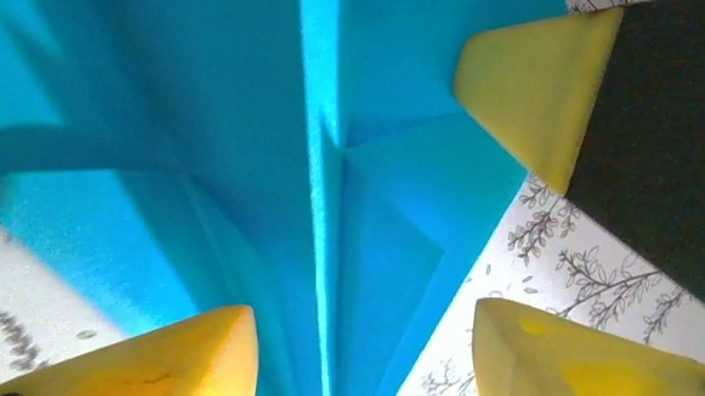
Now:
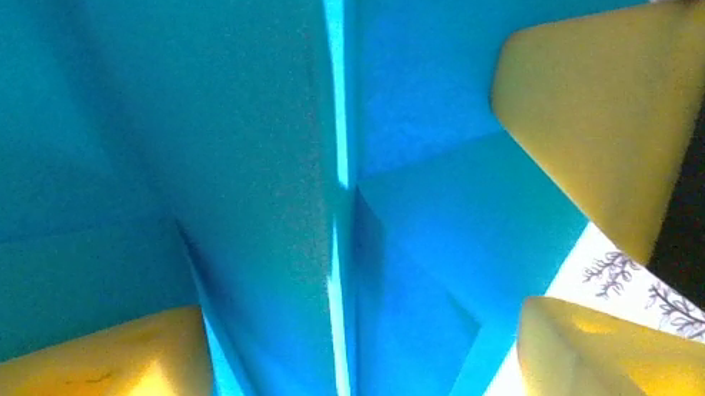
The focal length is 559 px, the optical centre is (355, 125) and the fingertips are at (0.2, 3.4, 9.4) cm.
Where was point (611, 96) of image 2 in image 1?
[539, 82]
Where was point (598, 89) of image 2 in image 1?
[531, 77]
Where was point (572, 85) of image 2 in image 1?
[513, 74]
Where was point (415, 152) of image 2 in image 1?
[393, 127]
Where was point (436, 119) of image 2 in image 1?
[410, 100]
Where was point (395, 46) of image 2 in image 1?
[380, 40]
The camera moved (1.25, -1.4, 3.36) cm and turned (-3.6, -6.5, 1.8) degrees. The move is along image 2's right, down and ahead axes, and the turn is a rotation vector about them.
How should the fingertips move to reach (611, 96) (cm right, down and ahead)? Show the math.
Same point in image 1: (539, 82)
Lens distortion: small
Without the rotation = (539, 82) rotated by (3.6, 6.5, -1.8) degrees = (612, 37)
Parallax in y = 37 - 96 = -59 px
Pixels from centre = 37 - 125 = -88 px
Depth = (focal length * move down - pixels from centre * move ahead) / parallax = (559 * (-1.4) - (-88) * 3.36) / (-59) = (-782.6 - (-295.68)) / (-59) = -486.92 / (-59) = 8.3 cm
Right of the camera = (x - centre x) * depth / focal length = (611 - 355) * 8.3 / 559 = 3.8 cm
Down from the camera = (y - centre y) * depth / focal length = (96 - 125) * 8.3 / 559 = -0.4 cm
Offset = (right, down, depth) - fingertips = (3.8, -0.4, 8.3) - (0.2, 3.4, 9.4) = (3.6, -3.8, -1.1) cm
Between the fingers? no
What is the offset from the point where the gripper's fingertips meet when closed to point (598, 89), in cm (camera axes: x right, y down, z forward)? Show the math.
Same point in image 1: (531, 77)
Lens distortion: small
Without the rotation = (531, 77) rotated by (3.6, 6.5, -1.8) degrees = (603, 32)
Parallax in y = 32 - 89 = -57 px
Pixels from centre = 32 - 125 = -93 px
Depth = (focal length * move down - pixels from centre * move ahead) / parallax = (559 * (-1.4) - (-93) * 3.36) / (-57) = (-782.6 - (-312.48)) / (-57) = -470.12 / (-57) = 8.2 cm
Right of the camera = (x - centre x) * depth / focal length = (598 - 355) * 8.2 / 559 = 3.6 cm
Down from the camera = (y - centre y) * depth / focal length = (89 - 125) * 8.2 / 559 = -0.5 cm
Offset = (right, down, depth) - fingertips = (3.6, -0.5, 8.2) - (0.2, 3.4, 9.4) = (3.4, -3.9, -1.2) cm
Between the fingers? no
